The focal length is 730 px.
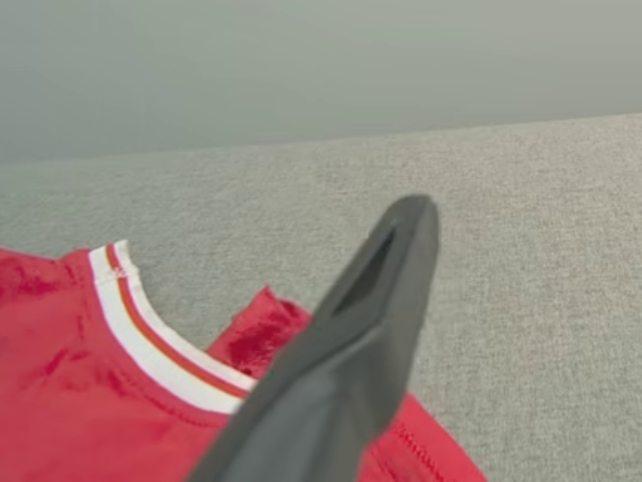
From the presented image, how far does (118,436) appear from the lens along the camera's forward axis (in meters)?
0.259

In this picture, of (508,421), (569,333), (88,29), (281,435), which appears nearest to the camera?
(281,435)

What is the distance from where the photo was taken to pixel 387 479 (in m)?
0.221

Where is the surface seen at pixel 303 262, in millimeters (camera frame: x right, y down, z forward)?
(-6, 9, 334)

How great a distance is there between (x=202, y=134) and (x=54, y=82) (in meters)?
0.129

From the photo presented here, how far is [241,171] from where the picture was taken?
42.8 cm

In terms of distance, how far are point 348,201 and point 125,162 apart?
0.158 metres

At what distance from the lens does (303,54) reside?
660 mm

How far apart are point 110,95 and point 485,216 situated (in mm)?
476

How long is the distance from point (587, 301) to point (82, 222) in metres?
0.249

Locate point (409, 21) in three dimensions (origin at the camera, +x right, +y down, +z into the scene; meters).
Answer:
(0.071, -0.187, 0.622)

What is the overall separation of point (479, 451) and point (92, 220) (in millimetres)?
238

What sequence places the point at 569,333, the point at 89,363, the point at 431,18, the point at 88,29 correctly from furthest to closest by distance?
the point at 88,29 > the point at 431,18 > the point at 89,363 > the point at 569,333

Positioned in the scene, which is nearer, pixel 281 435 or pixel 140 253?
pixel 281 435

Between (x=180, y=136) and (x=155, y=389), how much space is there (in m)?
0.489

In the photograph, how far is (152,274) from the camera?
34.8 centimetres

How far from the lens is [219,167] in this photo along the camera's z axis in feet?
1.435

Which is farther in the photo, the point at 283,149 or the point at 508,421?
the point at 283,149

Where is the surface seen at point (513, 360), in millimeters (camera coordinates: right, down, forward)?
(67, 44, 260)

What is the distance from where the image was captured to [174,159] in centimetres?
46.2

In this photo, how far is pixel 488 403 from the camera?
0.813 ft

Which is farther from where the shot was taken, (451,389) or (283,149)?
(283,149)

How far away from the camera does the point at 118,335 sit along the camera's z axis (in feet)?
0.983
